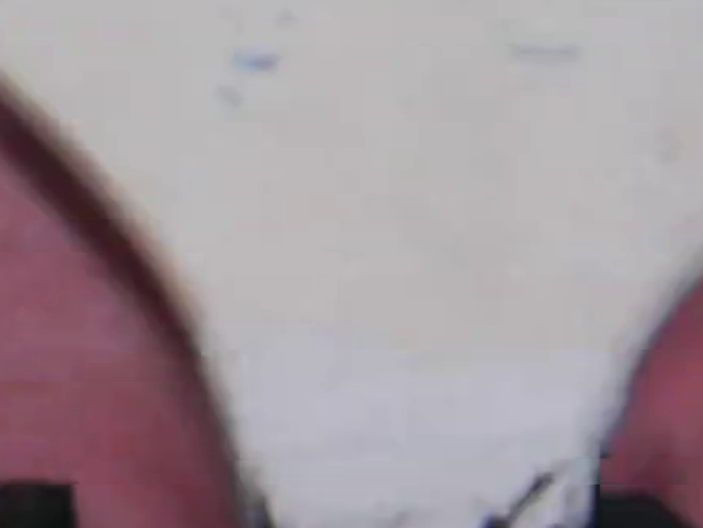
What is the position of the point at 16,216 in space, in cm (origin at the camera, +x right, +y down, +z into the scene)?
(-2.9, -0.4, 12.3)

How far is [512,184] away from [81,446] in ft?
0.130

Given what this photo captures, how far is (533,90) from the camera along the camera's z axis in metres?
0.112

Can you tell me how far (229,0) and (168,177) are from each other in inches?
0.59

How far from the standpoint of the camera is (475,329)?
0.108m

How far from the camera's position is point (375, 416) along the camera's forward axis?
0.346 ft

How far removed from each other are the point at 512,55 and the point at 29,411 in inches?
1.87

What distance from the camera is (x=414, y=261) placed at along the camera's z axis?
109 millimetres

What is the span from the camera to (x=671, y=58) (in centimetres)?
11.3

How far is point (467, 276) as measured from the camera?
10.9cm

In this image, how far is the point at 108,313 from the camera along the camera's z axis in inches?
4.70

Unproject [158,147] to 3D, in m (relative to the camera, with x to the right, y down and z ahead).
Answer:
(-0.015, -0.009, 0.109)

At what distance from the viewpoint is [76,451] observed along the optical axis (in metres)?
0.113

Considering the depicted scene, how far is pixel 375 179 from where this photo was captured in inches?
4.32

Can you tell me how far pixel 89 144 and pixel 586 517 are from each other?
47 mm

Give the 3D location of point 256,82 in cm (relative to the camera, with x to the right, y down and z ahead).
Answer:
(-0.7, -1.4, 11.1)
